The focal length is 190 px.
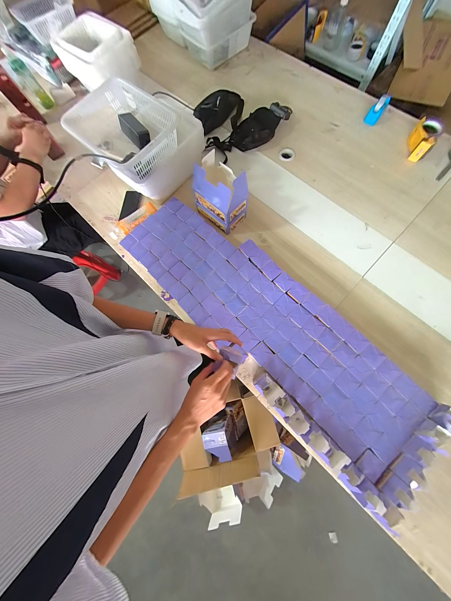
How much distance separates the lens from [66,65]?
96.0 centimetres

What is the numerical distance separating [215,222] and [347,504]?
176.9 cm

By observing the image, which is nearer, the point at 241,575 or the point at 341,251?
the point at 341,251

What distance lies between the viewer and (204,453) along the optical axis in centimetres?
102.9

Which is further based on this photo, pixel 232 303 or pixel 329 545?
pixel 329 545

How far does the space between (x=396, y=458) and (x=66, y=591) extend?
2.506 ft

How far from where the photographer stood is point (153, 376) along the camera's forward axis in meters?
0.375

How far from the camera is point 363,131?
0.925 m

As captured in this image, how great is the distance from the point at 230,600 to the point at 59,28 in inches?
125.95

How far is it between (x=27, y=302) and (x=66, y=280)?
0.098 meters

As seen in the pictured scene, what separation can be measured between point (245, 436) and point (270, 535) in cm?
68.1

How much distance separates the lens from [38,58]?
959 mm

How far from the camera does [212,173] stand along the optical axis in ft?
2.382

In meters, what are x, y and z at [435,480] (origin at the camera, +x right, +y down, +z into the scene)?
(0.624, 0.535, 0.572)

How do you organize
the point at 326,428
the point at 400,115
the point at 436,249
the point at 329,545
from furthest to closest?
the point at 329,545, the point at 400,115, the point at 436,249, the point at 326,428

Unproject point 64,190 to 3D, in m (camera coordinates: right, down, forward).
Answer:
(-0.771, -0.525, 0.920)

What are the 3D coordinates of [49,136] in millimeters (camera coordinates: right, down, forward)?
(-813, -759, 886)

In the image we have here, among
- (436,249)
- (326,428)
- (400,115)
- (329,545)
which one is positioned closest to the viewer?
(326,428)

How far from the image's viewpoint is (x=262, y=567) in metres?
1.172

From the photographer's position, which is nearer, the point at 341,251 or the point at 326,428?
the point at 326,428

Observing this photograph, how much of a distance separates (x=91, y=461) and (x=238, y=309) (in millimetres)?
521

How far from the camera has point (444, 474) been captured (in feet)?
1.898

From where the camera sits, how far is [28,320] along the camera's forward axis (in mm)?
252
